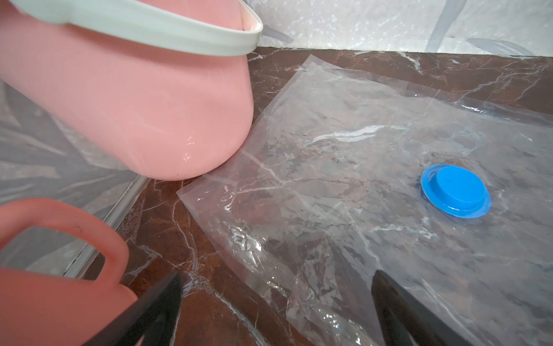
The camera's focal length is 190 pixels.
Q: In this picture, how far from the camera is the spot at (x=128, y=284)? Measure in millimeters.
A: 172
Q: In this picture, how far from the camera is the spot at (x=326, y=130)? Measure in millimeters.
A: 237
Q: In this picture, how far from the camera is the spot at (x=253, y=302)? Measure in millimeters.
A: 153
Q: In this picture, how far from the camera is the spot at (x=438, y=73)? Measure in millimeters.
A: 268
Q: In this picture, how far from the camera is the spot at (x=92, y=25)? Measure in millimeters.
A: 75
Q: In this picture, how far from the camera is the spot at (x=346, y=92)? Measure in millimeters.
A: 270
